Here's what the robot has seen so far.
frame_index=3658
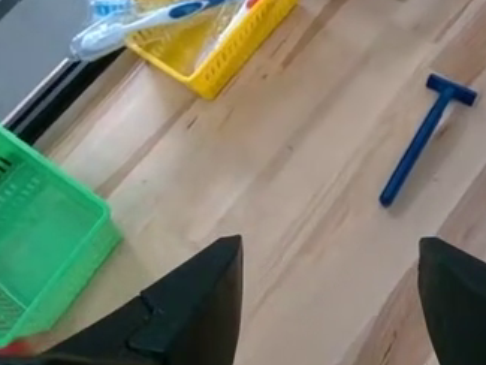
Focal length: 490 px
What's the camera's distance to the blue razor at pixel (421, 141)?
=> about 351 mm
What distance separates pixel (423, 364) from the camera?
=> about 307 mm
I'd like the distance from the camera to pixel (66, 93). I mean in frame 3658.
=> about 445 mm
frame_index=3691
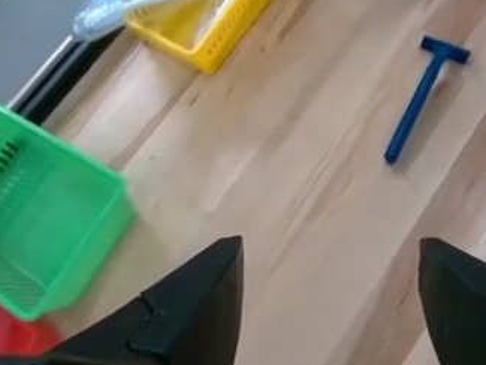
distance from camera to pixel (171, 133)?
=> about 417 mm
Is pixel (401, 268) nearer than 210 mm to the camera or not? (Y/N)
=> N
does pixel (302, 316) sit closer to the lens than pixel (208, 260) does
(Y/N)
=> N
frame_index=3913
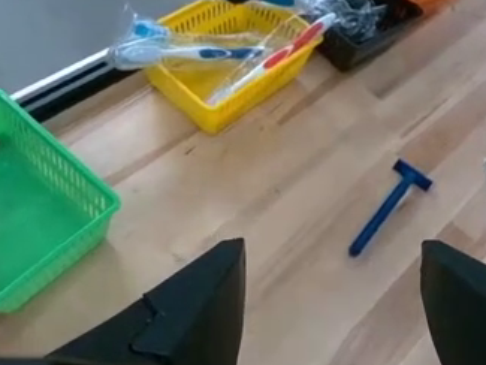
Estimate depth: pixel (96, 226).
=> about 350 mm
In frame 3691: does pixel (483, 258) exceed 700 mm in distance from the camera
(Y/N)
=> N
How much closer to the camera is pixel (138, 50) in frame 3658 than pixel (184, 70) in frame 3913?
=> 75 mm
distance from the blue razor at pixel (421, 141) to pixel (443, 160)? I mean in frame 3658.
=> about 23 mm
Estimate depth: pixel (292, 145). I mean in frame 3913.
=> about 466 mm
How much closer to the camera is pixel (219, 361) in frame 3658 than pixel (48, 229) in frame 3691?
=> 323 mm
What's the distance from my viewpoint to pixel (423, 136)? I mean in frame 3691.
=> about 366 mm
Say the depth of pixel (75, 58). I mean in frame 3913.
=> about 1627 mm
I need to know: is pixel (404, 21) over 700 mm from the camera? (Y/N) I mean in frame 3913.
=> N
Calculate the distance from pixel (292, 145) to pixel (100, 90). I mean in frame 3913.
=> about 192 mm
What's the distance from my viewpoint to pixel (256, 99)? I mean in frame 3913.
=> about 475 mm
